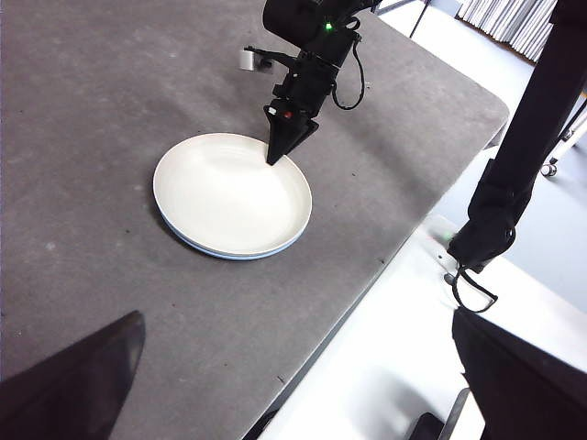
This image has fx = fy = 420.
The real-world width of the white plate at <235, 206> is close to 0.201 m.
